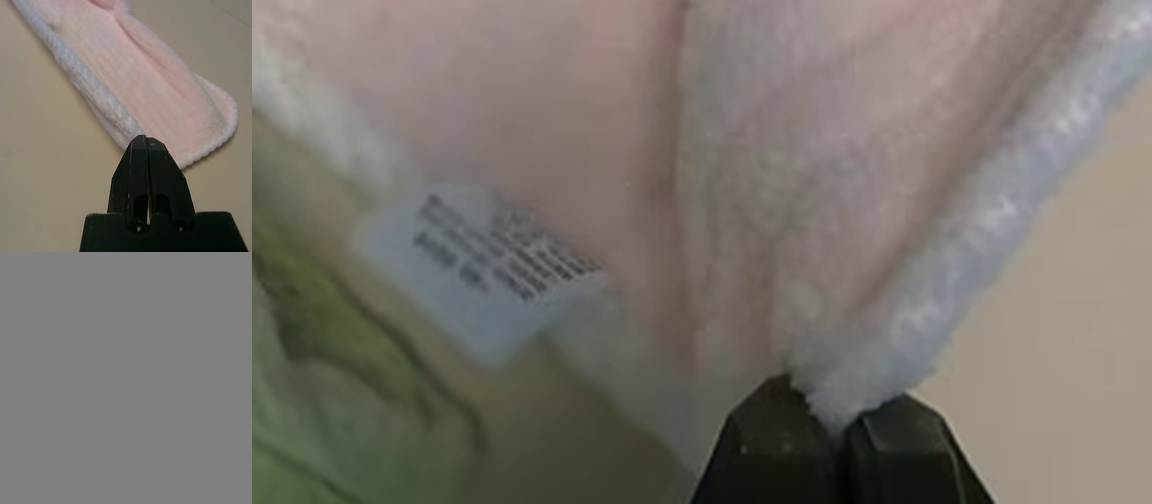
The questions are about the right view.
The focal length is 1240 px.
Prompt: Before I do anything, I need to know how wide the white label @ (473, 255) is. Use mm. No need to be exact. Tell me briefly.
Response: roughly 19 mm

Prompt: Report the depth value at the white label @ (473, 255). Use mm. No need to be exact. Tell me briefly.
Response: I'd estimate 168 mm.

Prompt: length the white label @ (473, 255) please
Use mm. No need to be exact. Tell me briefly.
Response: 27 mm or so.

